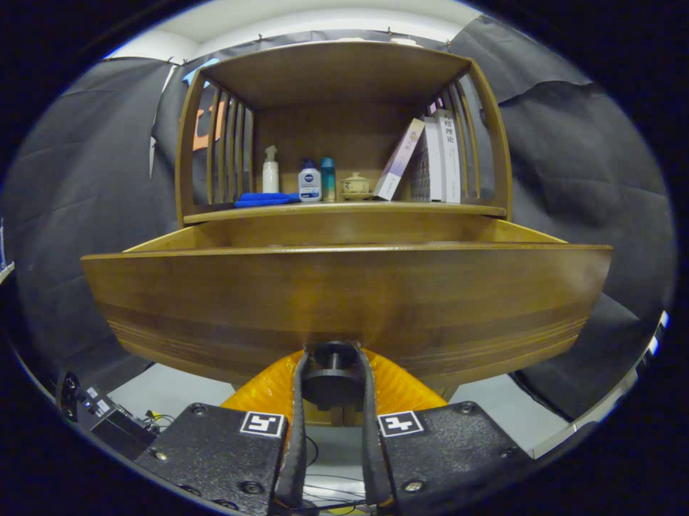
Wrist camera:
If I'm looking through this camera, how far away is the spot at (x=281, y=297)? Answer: Looks like 5.0 in.
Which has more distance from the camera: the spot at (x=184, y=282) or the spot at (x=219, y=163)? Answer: My answer is the spot at (x=219, y=163).
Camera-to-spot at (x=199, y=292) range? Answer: Around 5.0 in.
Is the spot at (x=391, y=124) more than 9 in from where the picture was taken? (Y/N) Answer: Y
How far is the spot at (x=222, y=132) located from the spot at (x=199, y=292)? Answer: About 20.7 in apart.
